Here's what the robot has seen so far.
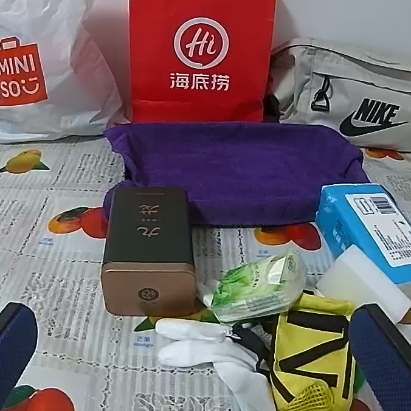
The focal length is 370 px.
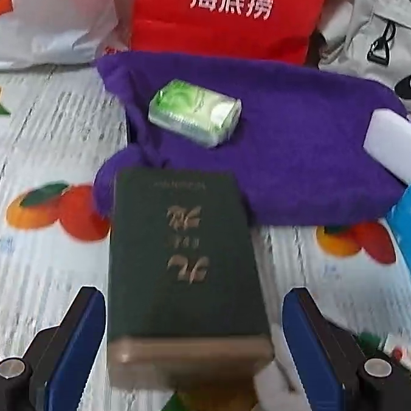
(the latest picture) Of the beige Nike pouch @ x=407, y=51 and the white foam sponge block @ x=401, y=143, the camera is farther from the beige Nike pouch.
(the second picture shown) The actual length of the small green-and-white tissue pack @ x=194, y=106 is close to 3.3 inches.
